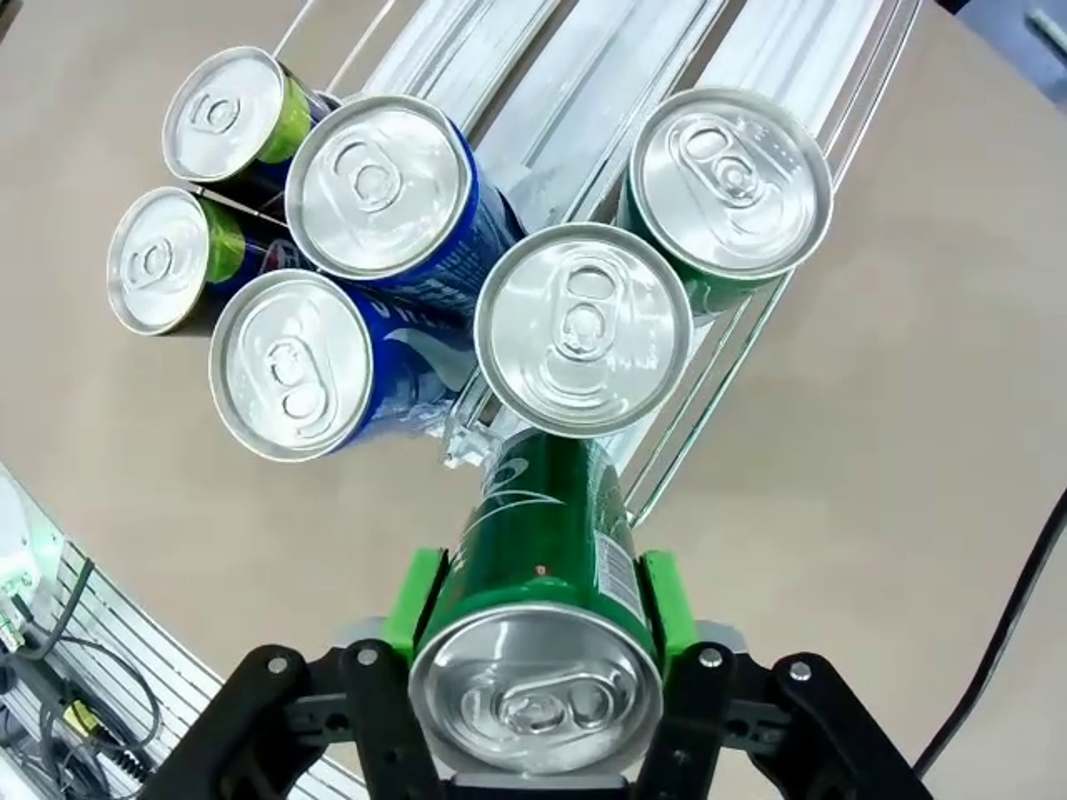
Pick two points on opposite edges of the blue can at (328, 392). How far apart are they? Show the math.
True size ≈ 4.7 cm
Edges: (304, 460), (363, 294)
Apparent size = √((363 − 304)² + (460 − 294)²) = 176 px
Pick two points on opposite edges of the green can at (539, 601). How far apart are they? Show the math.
True size ≈ 4.0 cm
Edges: (435, 601), (641, 601)
Apparent size = 641 − 435 = 206 px
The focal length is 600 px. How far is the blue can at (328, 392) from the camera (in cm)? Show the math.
Distance from the camera = focal length × true size / apparent size = 600 × 4.7 / 176 = 16.0 cm
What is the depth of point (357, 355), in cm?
14.9
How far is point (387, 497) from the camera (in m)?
0.303
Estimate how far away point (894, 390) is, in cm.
26.6
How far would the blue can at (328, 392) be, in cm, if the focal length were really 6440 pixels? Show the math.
Distance from the camera = focal length × true size / apparent size = 6440 × 4.7 / 176 = 172.0 cm
